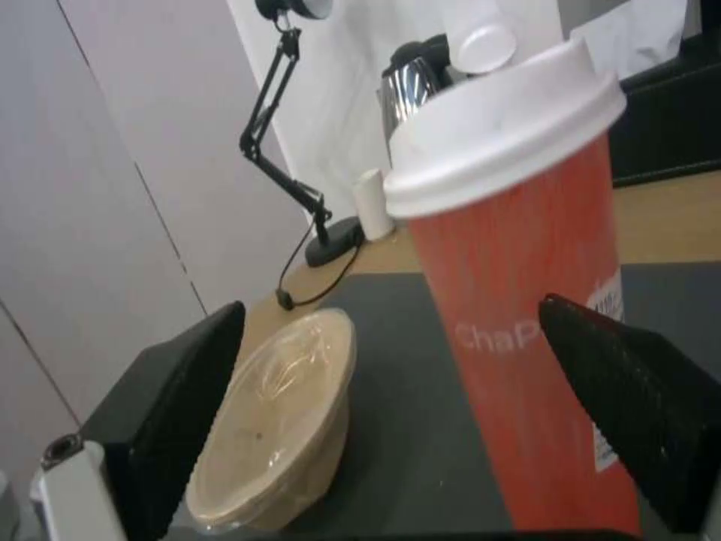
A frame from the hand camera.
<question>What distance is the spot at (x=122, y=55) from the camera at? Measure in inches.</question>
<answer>39.6 inches</answer>
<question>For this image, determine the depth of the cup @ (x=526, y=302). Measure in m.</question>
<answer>0.129 meters</answer>
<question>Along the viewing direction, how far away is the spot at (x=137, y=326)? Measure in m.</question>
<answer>1.079 meters</answer>
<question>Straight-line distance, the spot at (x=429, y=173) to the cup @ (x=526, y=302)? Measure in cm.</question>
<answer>4.8 centimeters</answer>
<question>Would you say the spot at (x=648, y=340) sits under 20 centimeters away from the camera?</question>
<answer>Yep</answer>
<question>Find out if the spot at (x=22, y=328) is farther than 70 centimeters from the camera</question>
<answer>Yep</answer>
